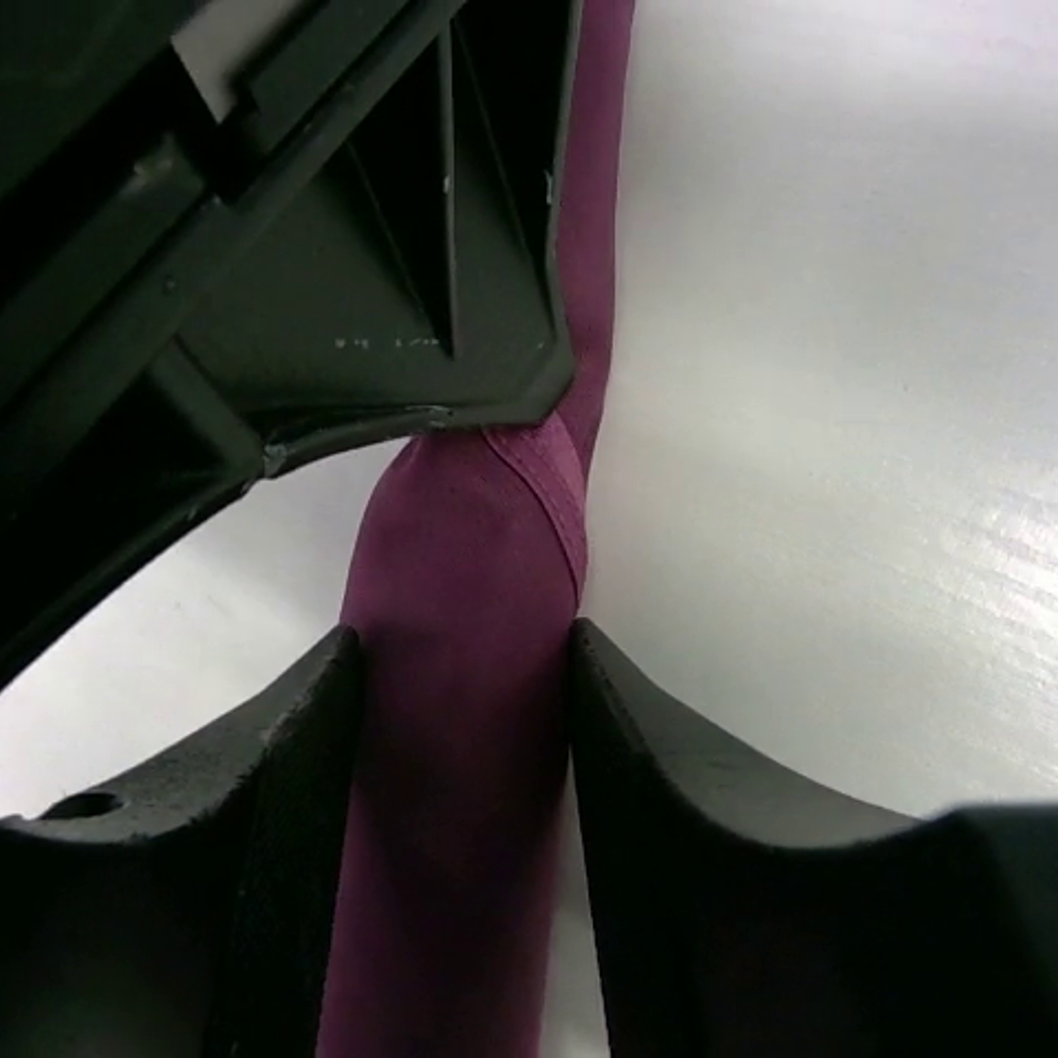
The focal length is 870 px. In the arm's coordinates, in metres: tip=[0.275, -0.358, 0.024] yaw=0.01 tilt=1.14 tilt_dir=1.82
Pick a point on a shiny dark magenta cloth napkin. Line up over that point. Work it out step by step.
Shiny dark magenta cloth napkin: pixel (470, 549)
Where the gripper would land: (456, 640)
Offset right in the picture ≈ 0.010 m
Offset up in the picture ≈ 0.013 m
Picture right, in the arm's axes = (cos(yaw), sin(yaw)) = (cos(0.01), sin(0.01)) = (1.000, 0.010)
Picture up, in the arm's axes = (-sin(yaw), cos(yaw)) = (-0.010, 1.000)
Move = offset right × picture right + offset up × picture up = 0.010 × (1.000, 0.010) + 0.013 × (-0.010, 1.000) = (0.010, 0.013) m
New position = tip + move = (0.275, -0.358) + (0.010, 0.013) = (0.285, -0.345) m
Distance to move = √(0.010² + 0.013²) = 0.016 m
Lined up to begin with (within 0.02 m)? 0.016 < 0.02, so yes
